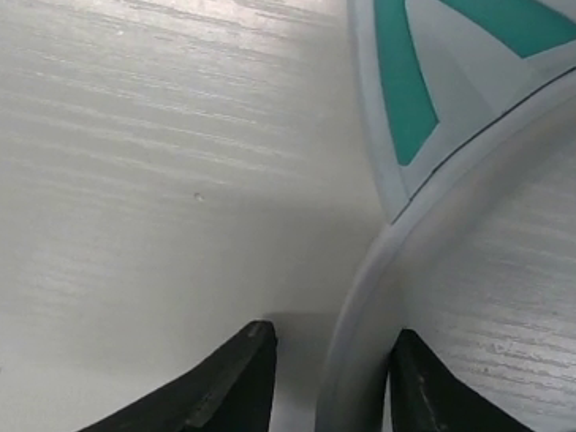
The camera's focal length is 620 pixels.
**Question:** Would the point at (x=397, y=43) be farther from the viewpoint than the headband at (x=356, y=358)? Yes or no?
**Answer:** No.

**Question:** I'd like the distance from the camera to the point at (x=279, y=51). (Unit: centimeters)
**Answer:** That's 13.4 centimeters.

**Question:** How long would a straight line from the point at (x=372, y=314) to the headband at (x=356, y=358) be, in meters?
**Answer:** 0.011 meters

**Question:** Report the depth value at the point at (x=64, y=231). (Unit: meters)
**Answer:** Maybe 0.149 meters.

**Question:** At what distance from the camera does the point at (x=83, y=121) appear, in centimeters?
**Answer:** Approximately 14.2 centimeters.

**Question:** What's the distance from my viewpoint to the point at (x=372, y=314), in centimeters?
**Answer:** I'd estimate 13.8 centimeters.

